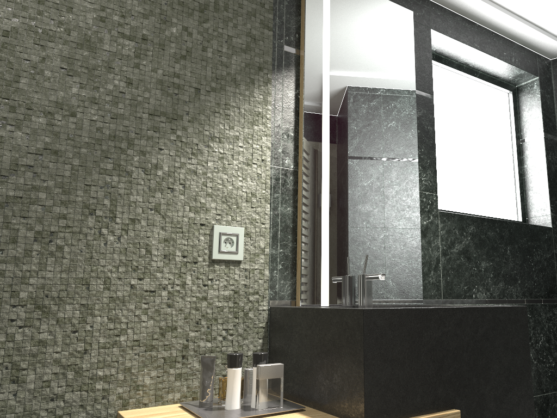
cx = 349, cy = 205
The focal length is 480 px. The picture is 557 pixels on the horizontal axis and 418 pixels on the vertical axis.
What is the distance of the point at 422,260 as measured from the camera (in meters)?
2.41

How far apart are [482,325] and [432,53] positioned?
6.30 feet

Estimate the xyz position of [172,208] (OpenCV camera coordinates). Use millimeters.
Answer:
(-644, 12, 1729)

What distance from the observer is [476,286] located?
262 cm

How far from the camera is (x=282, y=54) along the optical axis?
2119mm

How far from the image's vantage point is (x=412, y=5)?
2.69m

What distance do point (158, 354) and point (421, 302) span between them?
3.96 ft

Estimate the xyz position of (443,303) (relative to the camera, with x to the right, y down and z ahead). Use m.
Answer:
(0.48, 0.51, 2.45)

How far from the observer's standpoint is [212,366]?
1.59m

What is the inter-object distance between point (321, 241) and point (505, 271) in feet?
4.26

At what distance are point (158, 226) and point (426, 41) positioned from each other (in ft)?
5.96

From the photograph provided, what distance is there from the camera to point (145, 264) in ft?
5.39

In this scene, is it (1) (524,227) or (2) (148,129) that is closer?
(2) (148,129)

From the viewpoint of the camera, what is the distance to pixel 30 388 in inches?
55.2

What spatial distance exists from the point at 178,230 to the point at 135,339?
40 centimetres

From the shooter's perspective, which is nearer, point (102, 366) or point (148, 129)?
point (102, 366)

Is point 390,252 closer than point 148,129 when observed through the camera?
No

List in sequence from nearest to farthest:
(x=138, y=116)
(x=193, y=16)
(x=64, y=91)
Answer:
(x=64, y=91), (x=138, y=116), (x=193, y=16)

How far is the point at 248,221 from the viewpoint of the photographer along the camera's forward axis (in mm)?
1890

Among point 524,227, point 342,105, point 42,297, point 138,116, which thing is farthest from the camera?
point 524,227

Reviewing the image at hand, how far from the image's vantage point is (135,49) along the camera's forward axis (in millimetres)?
1739

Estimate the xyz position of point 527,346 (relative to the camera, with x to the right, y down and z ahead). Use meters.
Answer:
(0.68, 0.54, 1.81)

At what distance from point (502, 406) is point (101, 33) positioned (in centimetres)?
193
